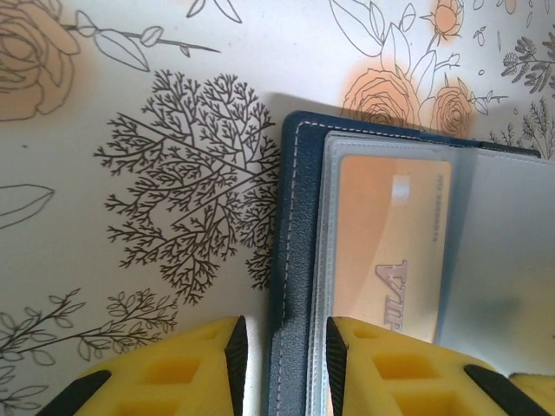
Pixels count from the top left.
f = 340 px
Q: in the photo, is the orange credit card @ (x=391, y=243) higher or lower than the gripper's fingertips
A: higher
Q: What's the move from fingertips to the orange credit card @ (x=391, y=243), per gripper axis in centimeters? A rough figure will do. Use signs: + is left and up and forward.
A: (-3, 1, 3)
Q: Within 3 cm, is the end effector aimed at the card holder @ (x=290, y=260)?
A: yes
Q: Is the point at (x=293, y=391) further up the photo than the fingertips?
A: no
